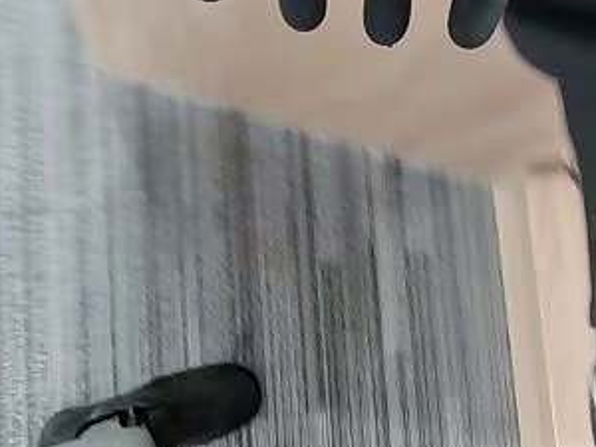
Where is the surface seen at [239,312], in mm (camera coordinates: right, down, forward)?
(-56, 86, 612)

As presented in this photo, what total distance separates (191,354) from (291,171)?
0.20m

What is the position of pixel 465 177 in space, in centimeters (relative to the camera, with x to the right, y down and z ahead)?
(18.6, -5.1, 67.1)

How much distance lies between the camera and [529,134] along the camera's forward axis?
48.3 centimetres

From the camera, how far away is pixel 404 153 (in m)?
0.64

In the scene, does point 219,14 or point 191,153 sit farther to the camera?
point 191,153

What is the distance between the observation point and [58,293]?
579mm

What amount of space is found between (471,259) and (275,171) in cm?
23.6

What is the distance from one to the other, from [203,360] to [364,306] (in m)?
0.17

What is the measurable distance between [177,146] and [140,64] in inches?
3.88

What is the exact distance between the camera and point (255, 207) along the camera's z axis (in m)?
0.62

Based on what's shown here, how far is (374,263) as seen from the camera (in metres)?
0.65

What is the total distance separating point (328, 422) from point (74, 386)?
24.0 cm

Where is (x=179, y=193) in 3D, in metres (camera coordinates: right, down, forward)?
(-0.113, -0.029, 0.605)

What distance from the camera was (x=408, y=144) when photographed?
595 mm

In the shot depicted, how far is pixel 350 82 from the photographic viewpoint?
455 mm

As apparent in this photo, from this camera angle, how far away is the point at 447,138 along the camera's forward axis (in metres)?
0.54

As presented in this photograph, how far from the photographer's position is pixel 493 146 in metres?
0.54

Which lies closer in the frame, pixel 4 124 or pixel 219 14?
pixel 219 14

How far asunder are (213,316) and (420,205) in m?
0.24

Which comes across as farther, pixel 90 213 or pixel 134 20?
pixel 90 213
